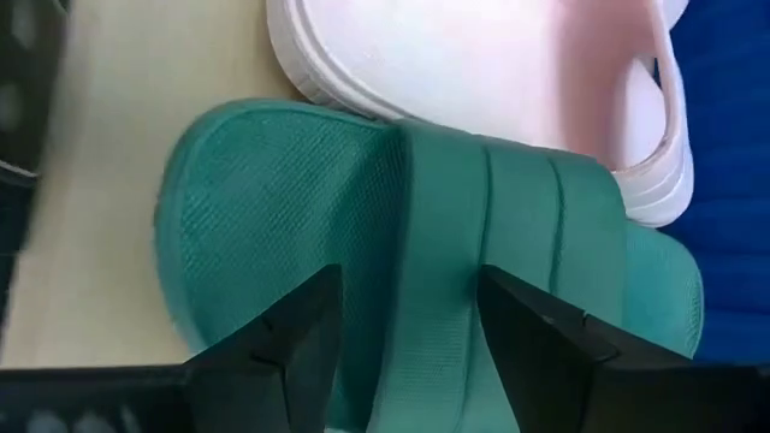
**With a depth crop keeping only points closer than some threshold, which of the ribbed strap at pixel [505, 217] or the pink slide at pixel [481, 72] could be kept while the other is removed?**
The ribbed strap.

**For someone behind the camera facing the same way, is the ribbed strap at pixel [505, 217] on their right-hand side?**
Yes.

